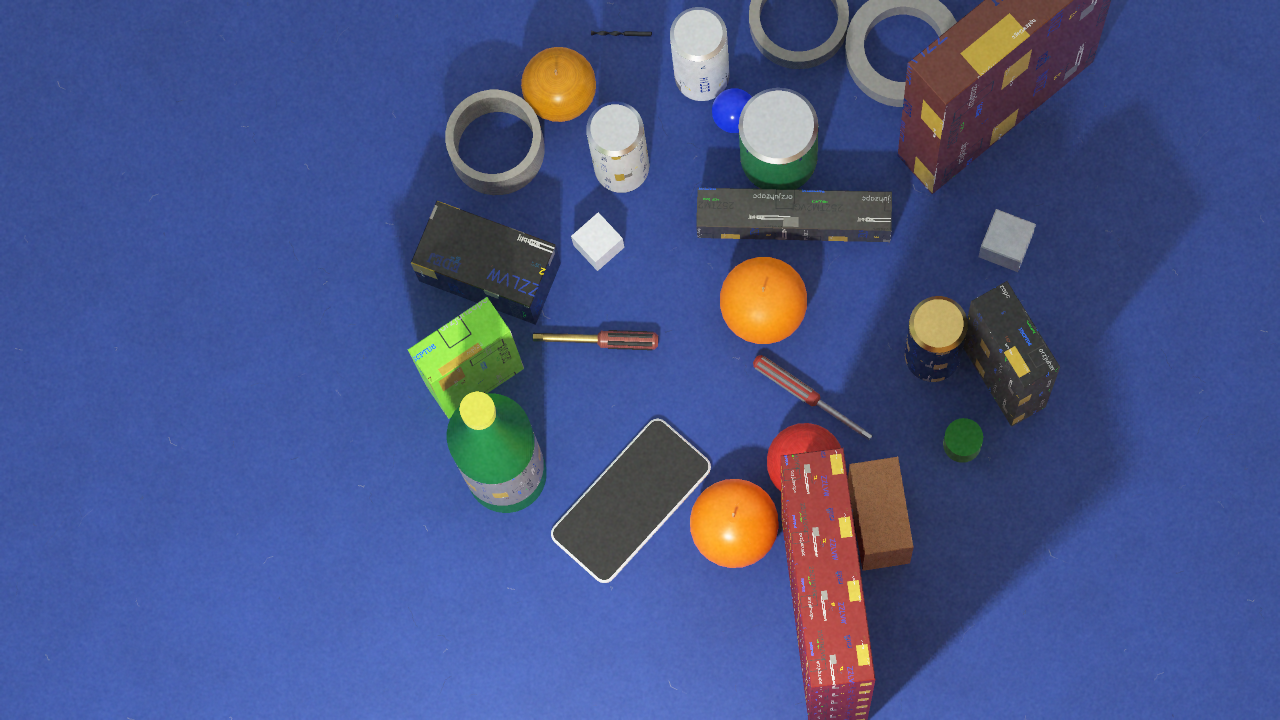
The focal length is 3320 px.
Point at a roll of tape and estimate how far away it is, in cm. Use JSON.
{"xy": [864, 26], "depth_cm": 319.3}
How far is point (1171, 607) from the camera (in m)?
3.082
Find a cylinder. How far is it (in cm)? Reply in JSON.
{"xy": [963, 440], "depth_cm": 309.1}
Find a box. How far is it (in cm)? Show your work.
Location: (486, 262)
Endpoints: (421, 238), (550, 286)
Size in the image = sqrt((550 - 421)^2 + (286 - 238)^2) = 138 px
True size: about 12.9 cm
Depth = focal length * true size / size in the image = 3320 * 12.9 / 138 = 310.3 cm
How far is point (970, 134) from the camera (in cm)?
307.1
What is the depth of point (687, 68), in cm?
311.1
